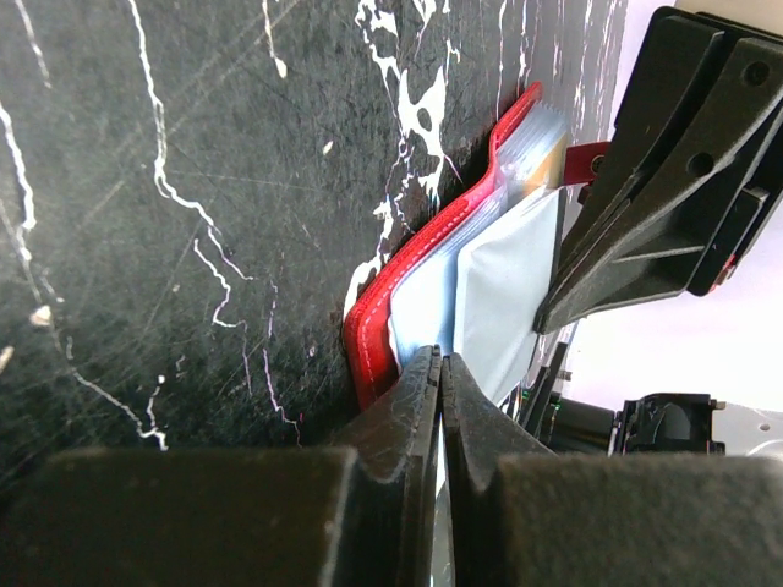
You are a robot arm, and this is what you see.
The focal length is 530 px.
> whats the distance to the red card holder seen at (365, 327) from the gripper fingers
Distance is 40 mm.
